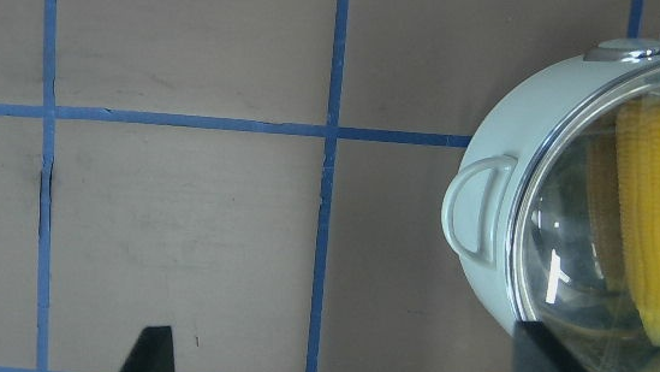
Up-down offset from the TCP line to the corn @ x=646, y=125, per the wrist camera? In inches, please. Tell me briefly.
Just 1.6in up.

is the lid @ x=593, y=255 on the gripper's right side
Write 1 for yes and 0 for no.
1

teleop check: sideways distance from claw to the corn @ x=646, y=125? In inches, please. Tell me briefly.
8.9in right to line up with the corn @ x=646, y=125.

In gripper-forward terms, how far away is the lid @ x=593, y=255 from the tips? In inches, please. Tell me briefly.
10.4in in the pointing direction.

